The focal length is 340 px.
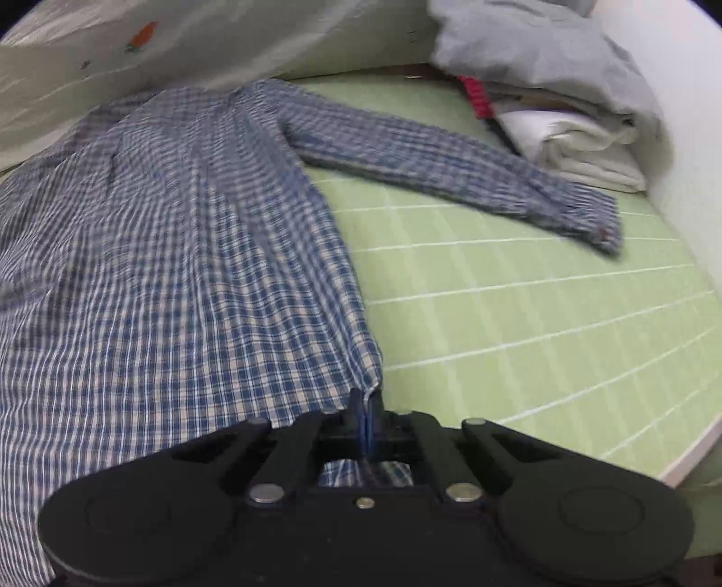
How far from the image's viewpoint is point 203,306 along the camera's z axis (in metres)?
0.198

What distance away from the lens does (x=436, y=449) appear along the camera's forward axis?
7.3 cm

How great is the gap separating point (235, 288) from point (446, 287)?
14.2cm

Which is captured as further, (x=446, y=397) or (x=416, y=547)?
(x=446, y=397)

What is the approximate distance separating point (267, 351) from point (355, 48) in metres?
0.488

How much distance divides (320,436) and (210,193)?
0.251m

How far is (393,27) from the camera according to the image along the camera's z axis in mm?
373

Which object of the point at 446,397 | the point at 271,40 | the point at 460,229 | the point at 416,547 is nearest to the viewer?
the point at 416,547

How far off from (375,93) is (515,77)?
0.778 feet

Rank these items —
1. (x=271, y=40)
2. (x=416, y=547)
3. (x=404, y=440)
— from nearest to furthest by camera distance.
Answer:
1. (x=416, y=547)
2. (x=404, y=440)
3. (x=271, y=40)

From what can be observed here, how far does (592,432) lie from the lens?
0.169 m

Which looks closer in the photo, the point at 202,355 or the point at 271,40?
the point at 202,355

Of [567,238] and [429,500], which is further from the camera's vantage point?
[567,238]

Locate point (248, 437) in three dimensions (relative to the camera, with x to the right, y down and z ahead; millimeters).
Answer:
(-31, 32, 77)

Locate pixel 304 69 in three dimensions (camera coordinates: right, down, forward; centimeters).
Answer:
(-10.6, -39.2, 42.8)

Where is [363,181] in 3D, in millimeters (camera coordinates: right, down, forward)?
(-6, -119, 289)

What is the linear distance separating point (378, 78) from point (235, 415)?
565mm

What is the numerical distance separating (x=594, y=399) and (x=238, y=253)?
0.882 ft

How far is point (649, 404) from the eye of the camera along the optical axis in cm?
18.0

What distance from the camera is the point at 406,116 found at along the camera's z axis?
38.9cm

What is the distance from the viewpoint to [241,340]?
0.189m

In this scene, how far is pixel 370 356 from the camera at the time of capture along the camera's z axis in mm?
150

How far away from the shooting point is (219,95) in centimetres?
38.1
